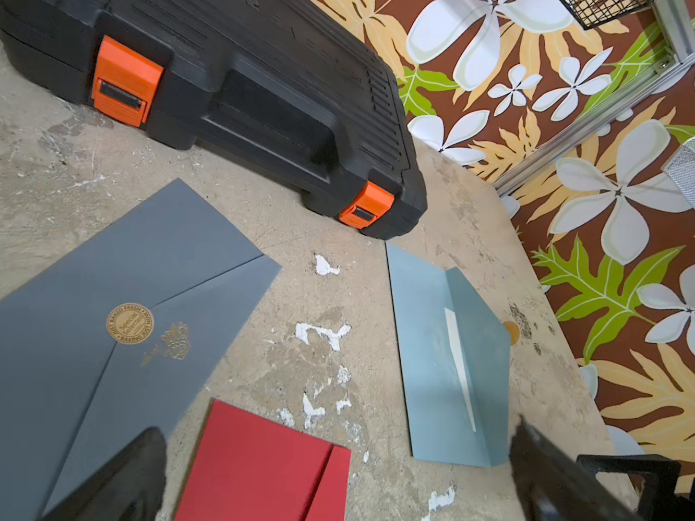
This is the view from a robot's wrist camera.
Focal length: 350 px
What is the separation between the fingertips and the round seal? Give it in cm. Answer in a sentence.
Distance from the claw tips to the round seal is estimated at 17.5 cm.
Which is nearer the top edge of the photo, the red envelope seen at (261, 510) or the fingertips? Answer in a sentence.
The fingertips are closer to the top edge than the red envelope seen at (261, 510).
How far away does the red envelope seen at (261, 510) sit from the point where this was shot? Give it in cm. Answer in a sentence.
From the viewpoint of this photo, the red envelope is 20.9 cm away.
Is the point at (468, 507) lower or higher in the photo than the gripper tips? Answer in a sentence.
In the photo, the point at (468, 507) appears lower than the gripper tips.
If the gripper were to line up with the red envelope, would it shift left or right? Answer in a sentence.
From the hand's current position, the red envelope is to the left.
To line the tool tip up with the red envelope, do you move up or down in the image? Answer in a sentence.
For the fingers to point right at the red envelope, the wrist-cam view says move down.
